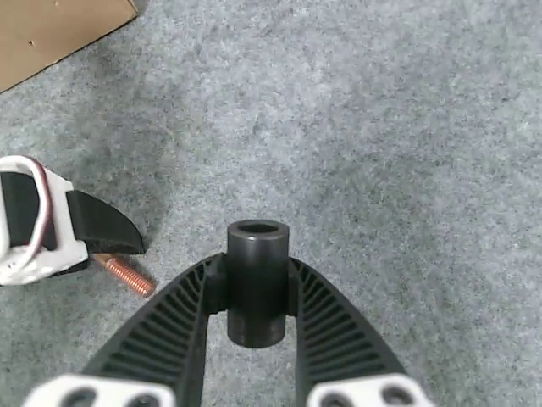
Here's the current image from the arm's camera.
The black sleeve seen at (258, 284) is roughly 19 mm across.
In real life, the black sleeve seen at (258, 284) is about 41 mm long.
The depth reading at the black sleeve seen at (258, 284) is 117 mm.
